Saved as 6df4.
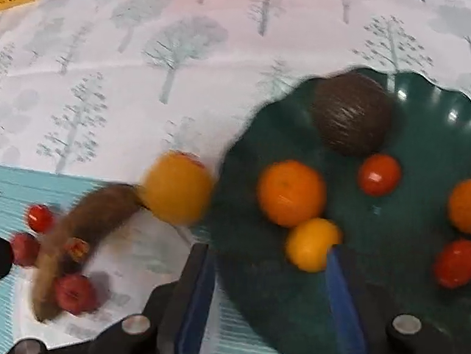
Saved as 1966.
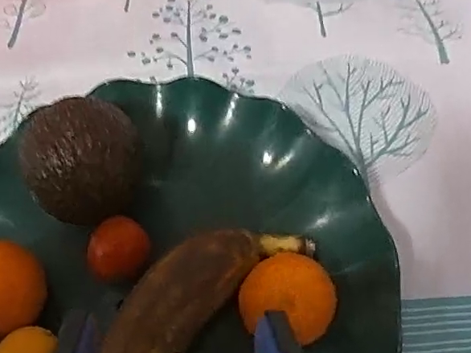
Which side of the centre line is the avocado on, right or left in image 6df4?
right
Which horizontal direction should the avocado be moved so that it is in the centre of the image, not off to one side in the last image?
right
